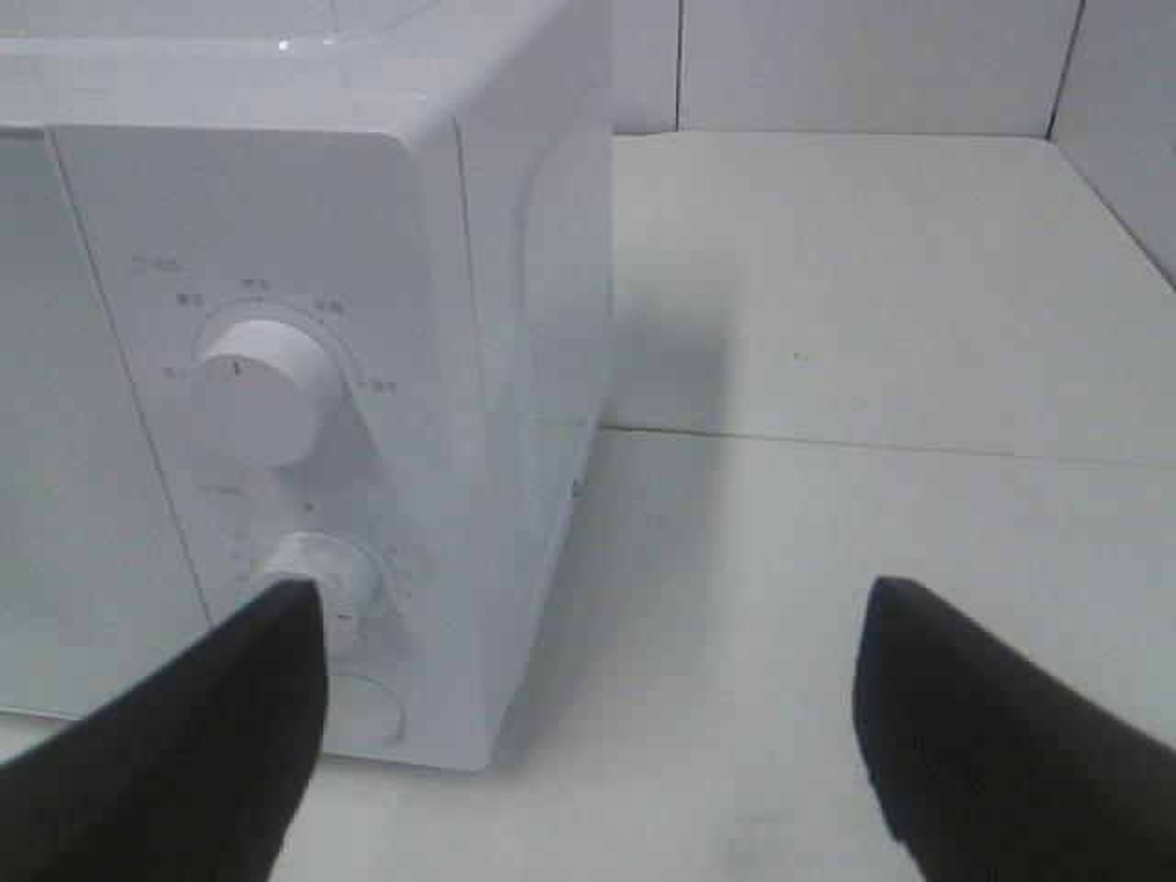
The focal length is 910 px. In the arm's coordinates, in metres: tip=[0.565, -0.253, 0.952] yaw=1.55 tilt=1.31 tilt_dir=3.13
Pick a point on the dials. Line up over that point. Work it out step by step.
Dials: at (269, 390)
Where the gripper would land: below the picture
Offset right in the picture ≈ -0.079 m
Offset up in the picture ≈ 0.116 m
Picture right, in the arm's axes = (cos(yaw), sin(yaw)) = (cos(1.55), sin(1.55)) = (0.021, 1.000)
Picture up, in the arm's axes = (-sin(yaw), cos(yaw)) = (-1.000, 0.021)
Move = offset right × picture right + offset up × picture up = -0.079 × (0.021, 1.000) + 0.116 × (-1.000, 0.021) = (-0.118, -0.077) m
Goal = tip + move = (0.565, -0.253) + (-0.118, -0.077) = (0.447, -0.330) m
Length of the move = √((-0.118)² + (-0.077)²) = 0.141 m
Lined up already (within 0.02 m)? 0.141 ≥ 0.02, so no
